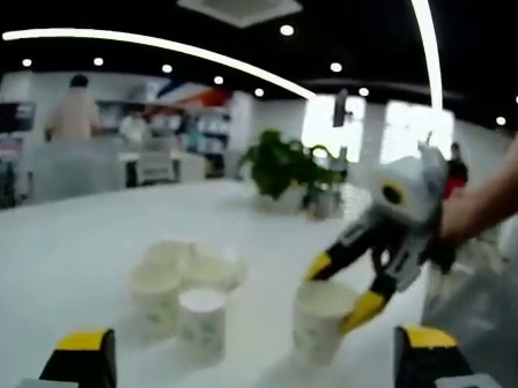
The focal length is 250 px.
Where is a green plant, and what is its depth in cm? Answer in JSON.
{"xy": [281, 162], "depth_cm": 81.0}
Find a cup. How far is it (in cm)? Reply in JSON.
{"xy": [324, 303], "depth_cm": 22.5}
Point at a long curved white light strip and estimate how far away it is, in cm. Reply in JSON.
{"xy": [212, 58], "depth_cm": 356.1}
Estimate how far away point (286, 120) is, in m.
5.833
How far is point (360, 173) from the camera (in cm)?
503.1
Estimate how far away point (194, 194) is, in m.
1.081
